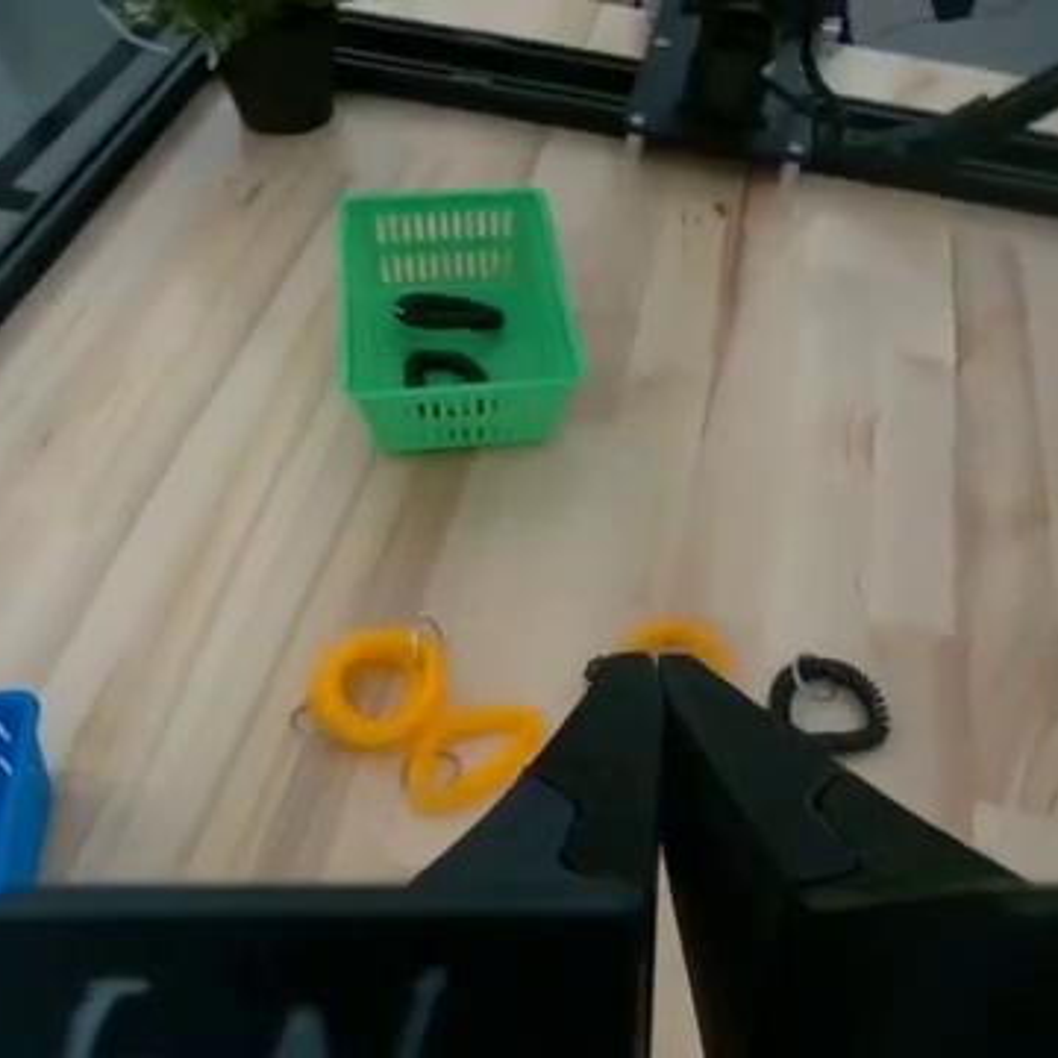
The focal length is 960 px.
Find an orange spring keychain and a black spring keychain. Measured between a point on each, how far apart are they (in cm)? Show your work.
Orange spring keychain: at (424, 724), depth ≈ 39.2 cm
Black spring keychain: at (821, 671), depth ≈ 42.4 cm
Offset in the image plane ≈ 17.3 cm
Depth offset = 42.4 - 39.2 = 3.2 cm
Distance = sqrt(offset in the image plane^2 + depth offset^2) = sqrt(17.3^2 + 3.2^2) = 17.6 cm
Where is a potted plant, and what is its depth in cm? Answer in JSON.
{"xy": [260, 74], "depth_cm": 60.2}
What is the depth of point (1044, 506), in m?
0.499
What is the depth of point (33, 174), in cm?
191.9
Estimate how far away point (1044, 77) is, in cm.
58.9
